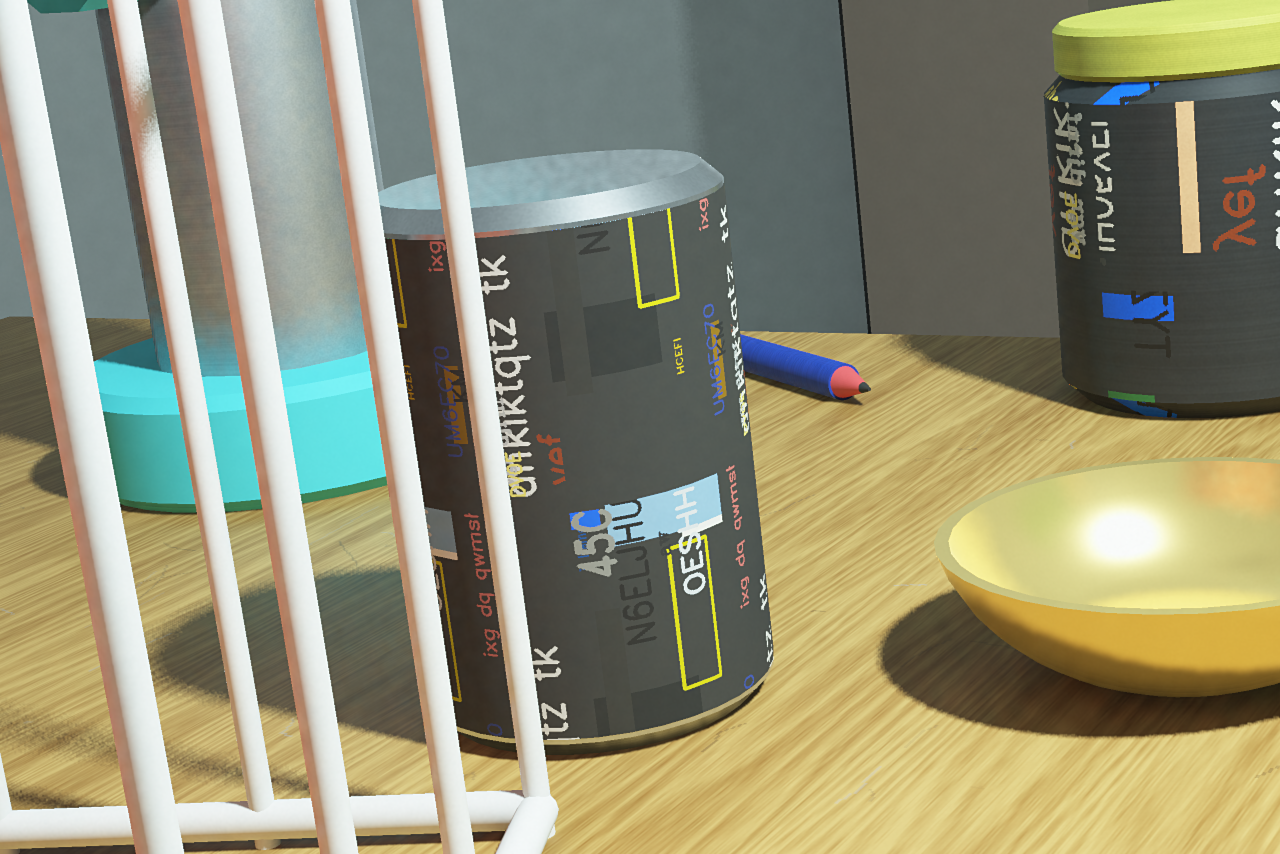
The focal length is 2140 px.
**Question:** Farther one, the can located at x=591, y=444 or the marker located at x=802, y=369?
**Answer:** It would be the marker.

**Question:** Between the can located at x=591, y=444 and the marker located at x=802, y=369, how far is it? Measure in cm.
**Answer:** It comes to 28.2 centimetres.

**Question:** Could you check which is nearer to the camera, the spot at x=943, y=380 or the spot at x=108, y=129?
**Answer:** It's the spot at x=943, y=380.

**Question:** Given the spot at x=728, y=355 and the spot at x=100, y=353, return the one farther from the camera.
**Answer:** The spot at x=100, y=353, by depth.

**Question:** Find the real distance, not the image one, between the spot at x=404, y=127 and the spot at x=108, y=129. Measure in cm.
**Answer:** It's about 49.1 centimetres.

